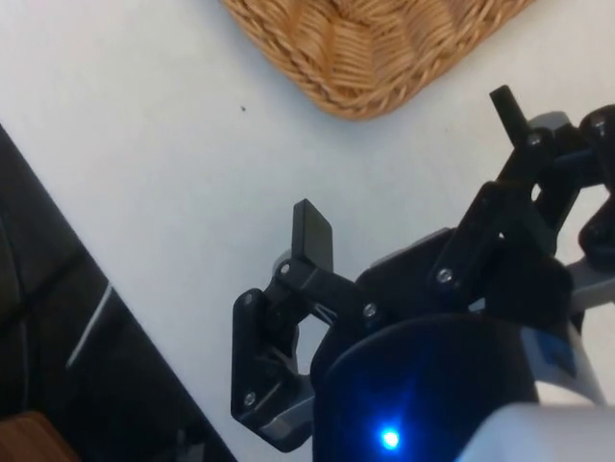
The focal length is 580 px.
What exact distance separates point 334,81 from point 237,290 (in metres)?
0.195

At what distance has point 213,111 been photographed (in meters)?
0.386

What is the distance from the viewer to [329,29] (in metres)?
0.329

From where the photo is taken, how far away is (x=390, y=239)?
1.344 ft

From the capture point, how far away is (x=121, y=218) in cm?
43.5

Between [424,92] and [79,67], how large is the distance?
0.735 feet

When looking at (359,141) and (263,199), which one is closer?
(359,141)

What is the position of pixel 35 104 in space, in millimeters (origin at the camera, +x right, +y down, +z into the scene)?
(-187, -94, 403)

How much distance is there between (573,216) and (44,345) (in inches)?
44.86

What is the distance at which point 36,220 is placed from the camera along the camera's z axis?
1300mm

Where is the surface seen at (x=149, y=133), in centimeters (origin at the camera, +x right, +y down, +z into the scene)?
(-10.9, -7.4, 40.0)

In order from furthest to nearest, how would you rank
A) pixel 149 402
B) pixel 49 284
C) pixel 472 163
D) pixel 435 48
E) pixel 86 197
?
pixel 149 402
pixel 49 284
pixel 86 197
pixel 472 163
pixel 435 48

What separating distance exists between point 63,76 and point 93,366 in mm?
881

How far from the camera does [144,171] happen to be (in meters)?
0.414

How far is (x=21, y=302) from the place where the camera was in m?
1.119

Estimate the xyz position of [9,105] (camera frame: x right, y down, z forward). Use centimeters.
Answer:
(-20.6, -9.4, 40.6)

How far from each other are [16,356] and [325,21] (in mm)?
988

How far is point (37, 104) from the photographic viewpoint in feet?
1.320

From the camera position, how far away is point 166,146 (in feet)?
1.322

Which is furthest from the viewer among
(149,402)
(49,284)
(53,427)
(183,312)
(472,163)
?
(149,402)

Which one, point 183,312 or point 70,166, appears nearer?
point 70,166

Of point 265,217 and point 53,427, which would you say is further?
point 53,427

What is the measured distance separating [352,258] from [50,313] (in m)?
1.011
